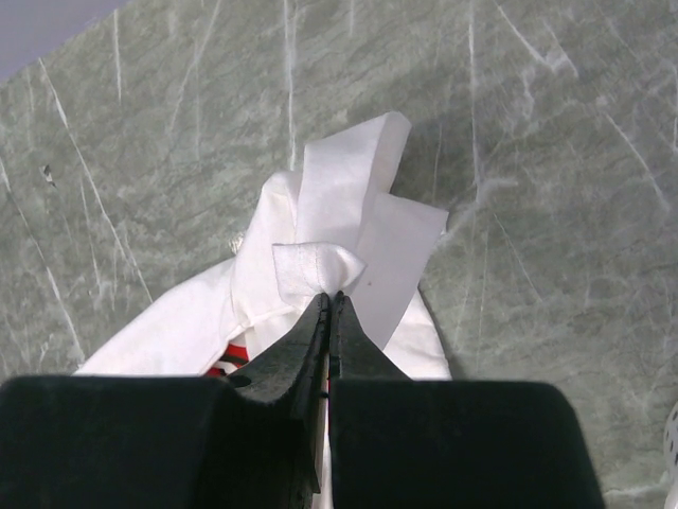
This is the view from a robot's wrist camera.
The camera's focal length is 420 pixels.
distance from camera to pixel x=329, y=97? (in metres) Answer: The distance between the lens and pixel x=329, y=97 is 0.258m.
Could you estimate how far pixel x=517, y=357 is from the camera? (in metres) Answer: Pixel x=517, y=357 is at a depth of 0.245m.
Which has the lower depth value, pixel x=188, y=72 or pixel x=559, y=356? Answer: Of pixel x=188, y=72 and pixel x=559, y=356, the camera is closer to pixel x=559, y=356.
How much distance lies between pixel x=517, y=357 and pixel x=46, y=266, point to point? (in metres) Answer: Measured in 3D, the distance from pixel x=517, y=357 to pixel x=46, y=266 is 0.407m.
What is the distance between the camera and pixel x=46, y=266? (in metres) Answer: In camera coordinates, pixel x=46, y=266 has a depth of 0.383m.
